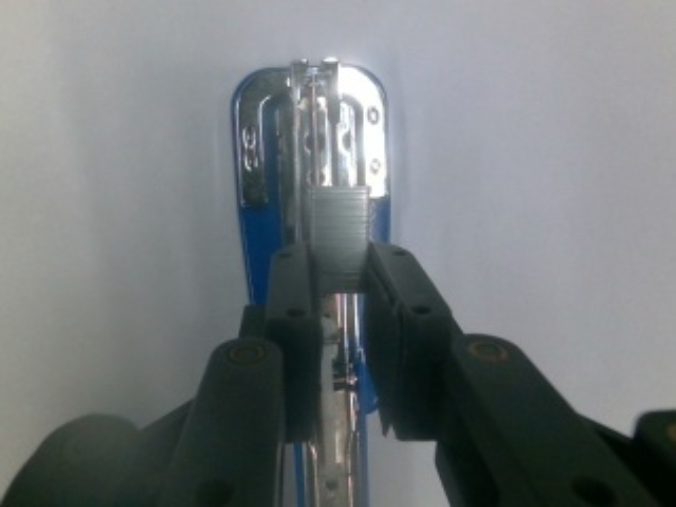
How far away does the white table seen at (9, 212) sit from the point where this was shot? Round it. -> Approximately 16 centimeters.
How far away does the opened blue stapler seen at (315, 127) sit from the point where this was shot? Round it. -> Approximately 14 centimeters.
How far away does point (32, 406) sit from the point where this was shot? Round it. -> Approximately 17 centimeters.
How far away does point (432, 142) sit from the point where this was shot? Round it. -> Approximately 18 centimeters.
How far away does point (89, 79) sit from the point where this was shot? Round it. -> Approximately 16 centimeters.
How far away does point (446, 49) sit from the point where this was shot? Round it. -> Approximately 18 centimeters.
